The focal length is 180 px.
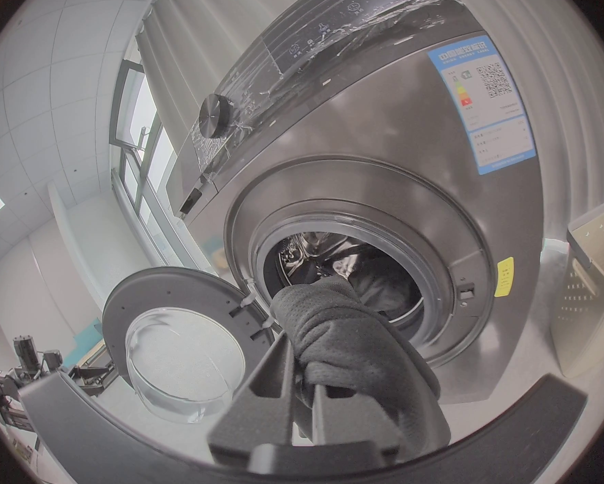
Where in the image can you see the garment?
(353, 346)

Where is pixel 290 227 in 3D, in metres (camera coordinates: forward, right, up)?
(0.236, -0.015, 0.019)

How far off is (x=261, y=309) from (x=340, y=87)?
43.0cm

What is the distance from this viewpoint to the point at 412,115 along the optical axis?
0.110 metres

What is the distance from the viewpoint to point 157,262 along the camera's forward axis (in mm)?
2874

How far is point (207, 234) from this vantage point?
35.3cm

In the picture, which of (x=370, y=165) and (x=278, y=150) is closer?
(x=370, y=165)

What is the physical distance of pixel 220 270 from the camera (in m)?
0.414

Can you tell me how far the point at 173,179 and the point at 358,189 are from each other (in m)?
0.377

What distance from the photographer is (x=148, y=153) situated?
1667 millimetres

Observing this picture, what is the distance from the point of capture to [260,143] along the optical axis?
185 millimetres

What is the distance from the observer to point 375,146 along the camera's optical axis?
14.0cm

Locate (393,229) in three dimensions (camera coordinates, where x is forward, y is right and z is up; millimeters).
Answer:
(179, 100, 13)

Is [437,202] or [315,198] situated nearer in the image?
[437,202]

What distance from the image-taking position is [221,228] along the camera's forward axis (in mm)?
316

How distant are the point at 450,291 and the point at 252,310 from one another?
1.204 feet

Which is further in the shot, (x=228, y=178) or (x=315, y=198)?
(x=228, y=178)

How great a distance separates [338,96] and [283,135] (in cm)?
6.9
